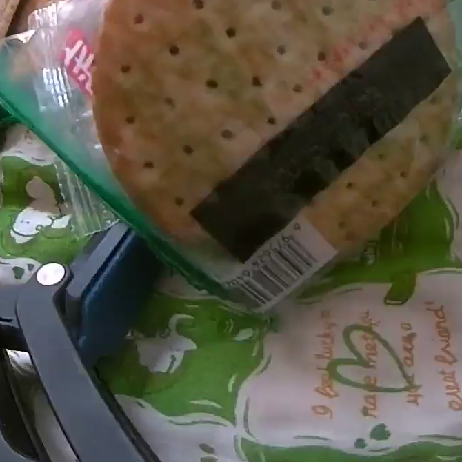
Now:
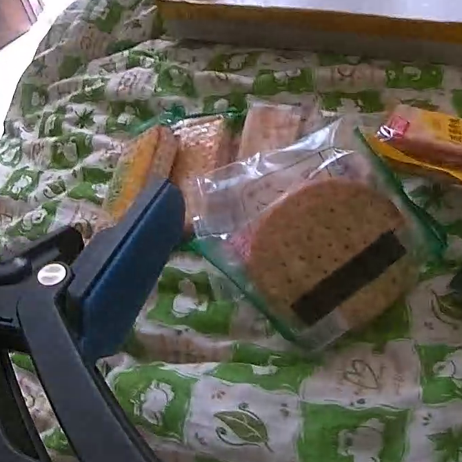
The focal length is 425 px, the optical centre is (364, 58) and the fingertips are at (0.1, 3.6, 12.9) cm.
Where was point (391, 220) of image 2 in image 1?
out of view
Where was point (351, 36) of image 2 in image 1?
out of view
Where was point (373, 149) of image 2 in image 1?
out of view
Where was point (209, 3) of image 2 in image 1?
out of view
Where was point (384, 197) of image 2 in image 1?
out of view
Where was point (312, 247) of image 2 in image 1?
[239, 57]
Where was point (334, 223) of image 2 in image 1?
out of view
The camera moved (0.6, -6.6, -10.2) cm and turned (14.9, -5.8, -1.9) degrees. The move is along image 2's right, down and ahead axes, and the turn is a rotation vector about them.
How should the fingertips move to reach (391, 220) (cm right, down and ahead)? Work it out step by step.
In image 1: out of view, so can't triangulate
Estimated depth ≈ 18.3 cm
Right of the camera ≈ 1.2 cm
Down from the camera ≈ 7.4 cm
Offset = (right, down, depth) − fingertips = (1.2, 7.4, 18.3) − (0.1, 3.6, 12.9) = (1.1, 3.8, 5.4) cm
If I closed now, would that point be between the fingertips? no
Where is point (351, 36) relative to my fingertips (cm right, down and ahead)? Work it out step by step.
In image 1: out of view, so can't triangulate
Estimated depth ≈ 32.0 cm
Right of the camera = (x − centre x) × depth ÷ focal length = (351 − 364) × 32.0 ÷ 425 = -1.0 cm
Down from the camera = (y − centre y) × depth ÷ focal length = (36 − 58) × 32.0 ÷ 425 = -1.7 cm
Offset = (right, down, depth) − fingertips = (-1.0, -1.7, 32.0) − (0.1, 3.6, 12.9) = (-1.1, -5.3, 19.1) cm
If I closed now, would that point be between the fingertips? no
